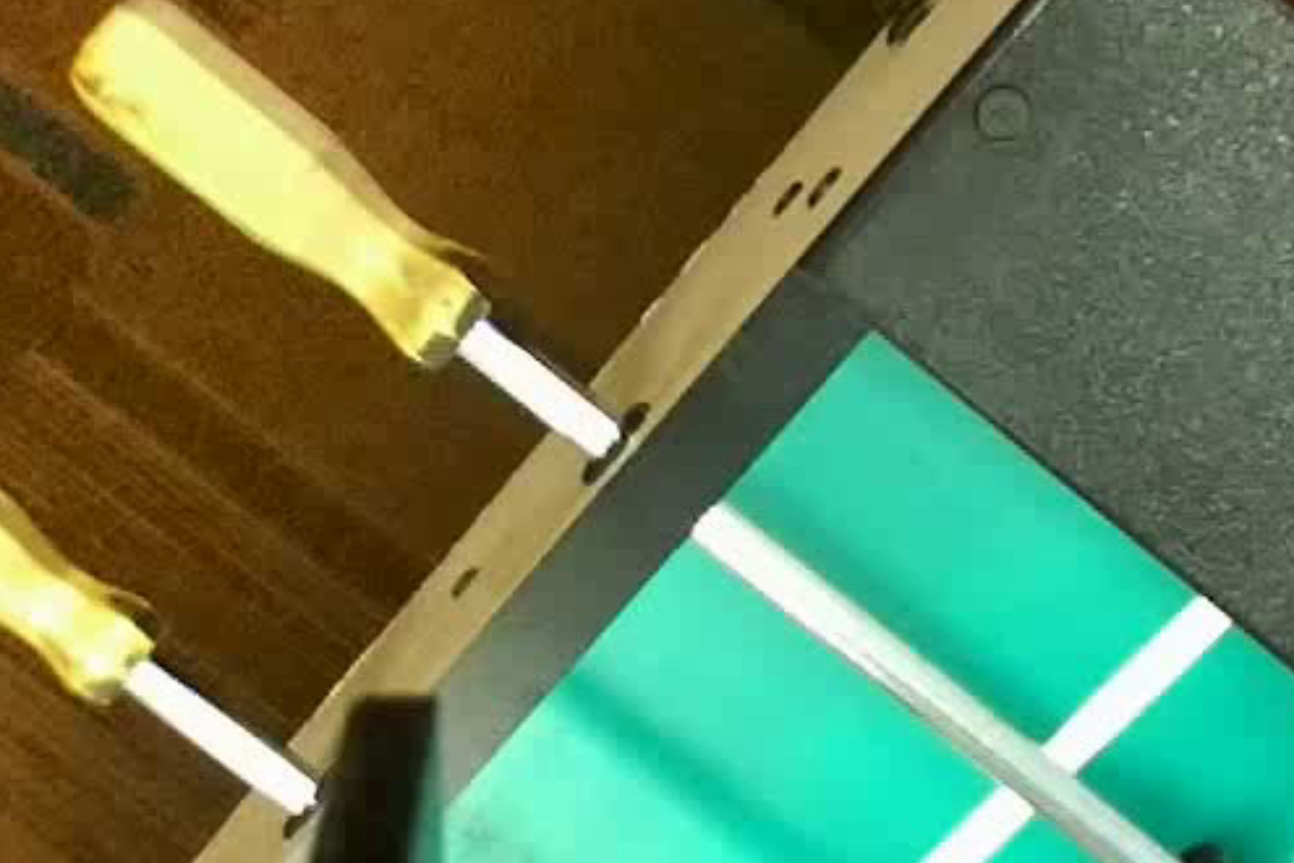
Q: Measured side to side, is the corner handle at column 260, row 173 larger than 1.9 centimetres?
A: yep
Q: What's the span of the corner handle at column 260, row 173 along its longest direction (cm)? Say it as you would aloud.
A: twelve centimetres
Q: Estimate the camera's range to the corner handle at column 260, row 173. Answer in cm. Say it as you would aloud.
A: fifty centimetres
